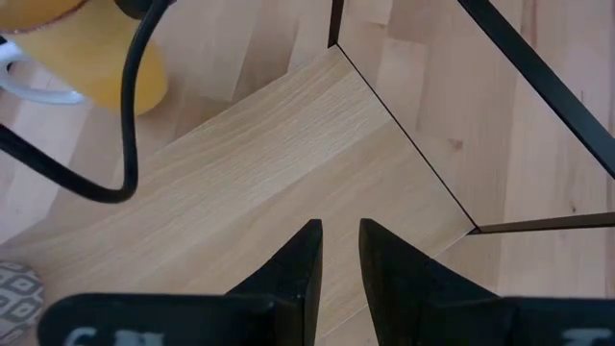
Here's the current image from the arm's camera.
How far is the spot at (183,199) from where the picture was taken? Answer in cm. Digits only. 25.9
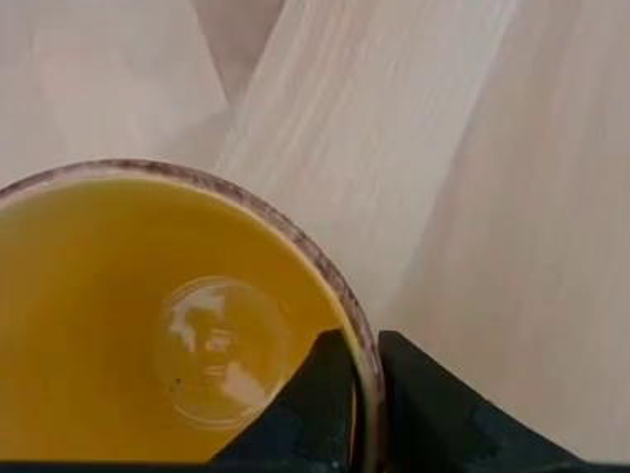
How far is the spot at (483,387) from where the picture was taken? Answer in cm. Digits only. 18.4
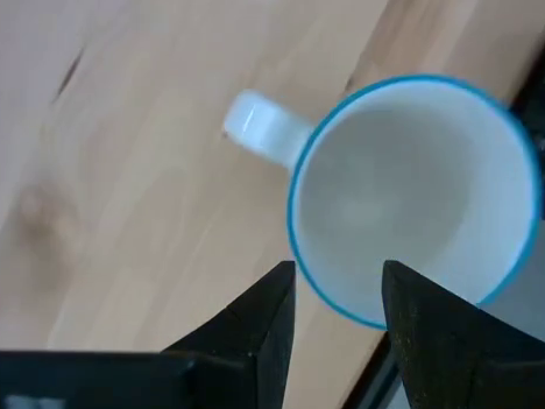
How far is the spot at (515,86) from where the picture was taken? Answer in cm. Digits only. 23.3
